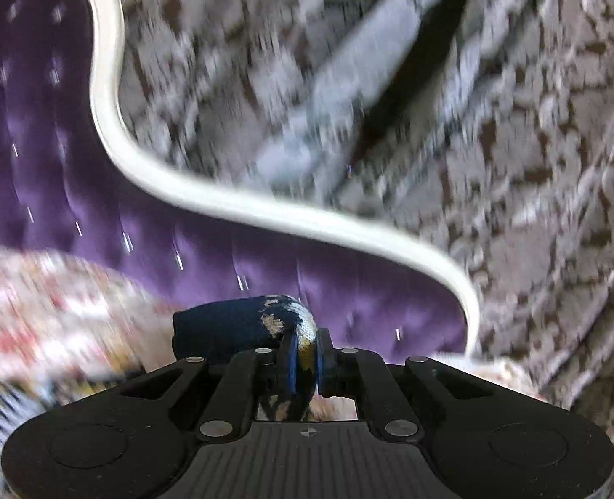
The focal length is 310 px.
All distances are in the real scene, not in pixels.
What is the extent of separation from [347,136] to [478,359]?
479 mm

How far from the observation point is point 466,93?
1.187 ft

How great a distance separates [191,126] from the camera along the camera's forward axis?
440 millimetres

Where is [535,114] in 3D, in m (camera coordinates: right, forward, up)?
(0.352, 0.355, 0.215)

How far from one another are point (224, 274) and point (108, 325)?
173 mm

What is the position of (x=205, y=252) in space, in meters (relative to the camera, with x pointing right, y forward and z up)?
(-0.138, 0.413, -0.004)

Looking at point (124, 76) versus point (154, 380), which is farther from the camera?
point (124, 76)

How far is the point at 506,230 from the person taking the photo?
449 millimetres

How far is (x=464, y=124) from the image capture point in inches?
15.00

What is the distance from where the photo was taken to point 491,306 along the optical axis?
0.492m

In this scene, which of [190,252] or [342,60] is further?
[190,252]

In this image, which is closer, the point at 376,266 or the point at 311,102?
the point at 311,102

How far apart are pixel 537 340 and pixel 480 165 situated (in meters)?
0.383

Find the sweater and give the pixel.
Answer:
(235,329)

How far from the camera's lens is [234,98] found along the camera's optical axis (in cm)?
40.2

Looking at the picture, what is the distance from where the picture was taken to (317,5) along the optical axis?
33.5 cm

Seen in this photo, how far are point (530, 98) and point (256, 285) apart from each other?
50.2 cm

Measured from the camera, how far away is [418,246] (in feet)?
1.508
